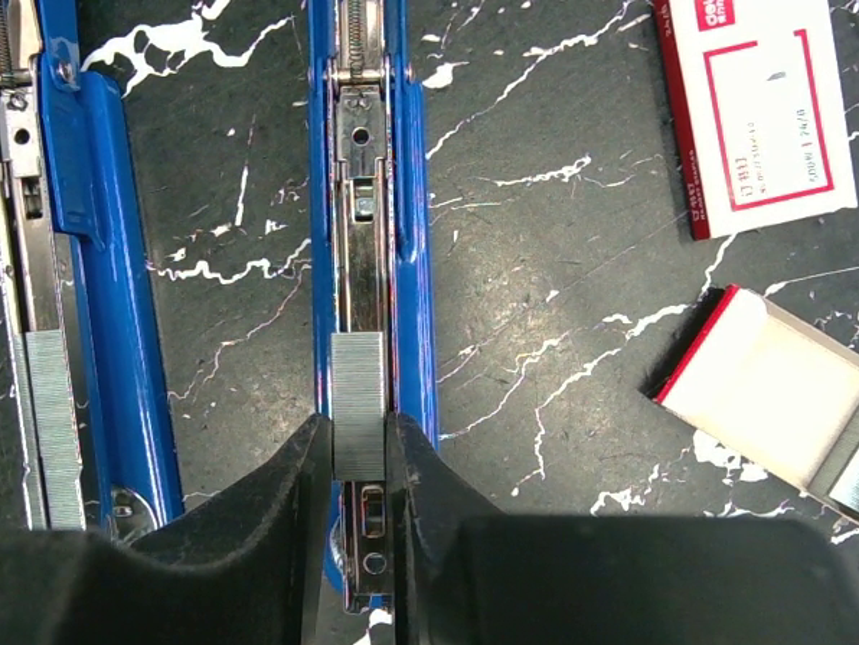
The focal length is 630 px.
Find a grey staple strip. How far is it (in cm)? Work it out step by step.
Pixel: (356, 347)
Opposite edges: (358, 332), (358, 479)
Size in the image = 479 - 332 = 147 px
Physical size ≈ 3.5 cm
Distance from the camera = focal length * physical size / size in the image = 630 * 3.5 / 147 = 15.0 cm
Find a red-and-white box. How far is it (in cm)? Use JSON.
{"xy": [747, 49], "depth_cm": 16.2}
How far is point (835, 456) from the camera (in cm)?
17.7
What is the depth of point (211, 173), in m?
0.183
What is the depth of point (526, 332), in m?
0.182
